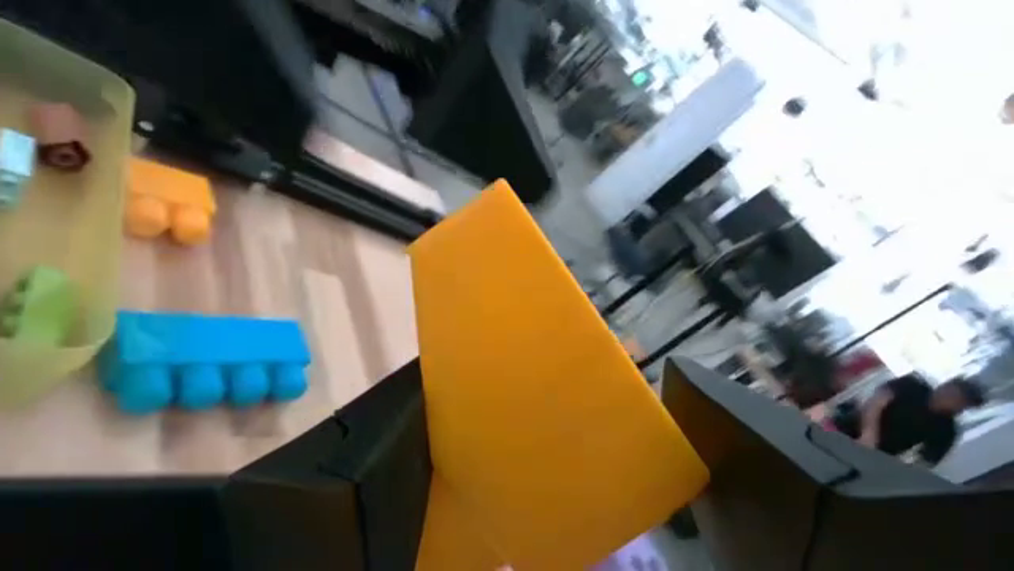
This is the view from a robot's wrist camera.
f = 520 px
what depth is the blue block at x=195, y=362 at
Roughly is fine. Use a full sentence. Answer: Along the camera's viewing axis, the blue block at x=195, y=362 is 32 cm out.
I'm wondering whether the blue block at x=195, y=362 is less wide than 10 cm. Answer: yes
